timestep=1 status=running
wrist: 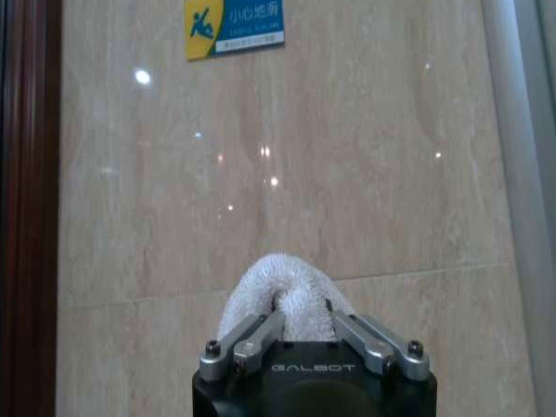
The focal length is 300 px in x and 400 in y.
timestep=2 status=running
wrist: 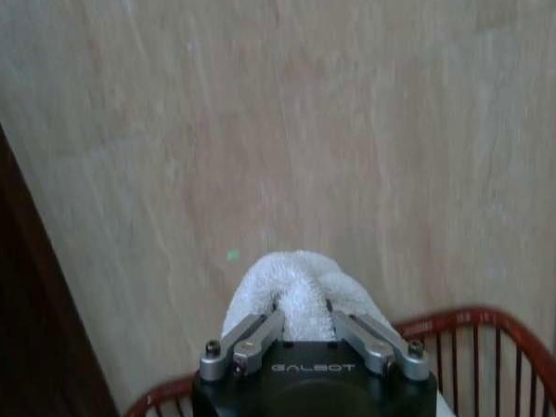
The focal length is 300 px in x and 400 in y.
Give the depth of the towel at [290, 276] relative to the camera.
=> Its depth is about 16.7 centimetres.
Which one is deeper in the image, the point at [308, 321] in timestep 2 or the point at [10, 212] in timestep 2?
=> The point at [10, 212] in timestep 2 is the more distant one.
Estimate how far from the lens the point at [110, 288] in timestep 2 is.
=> The depth is 30.0 centimetres.
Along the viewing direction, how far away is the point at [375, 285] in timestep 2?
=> 29.3 centimetres from the camera.
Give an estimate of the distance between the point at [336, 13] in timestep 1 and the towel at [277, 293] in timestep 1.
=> About 28.9 centimetres.
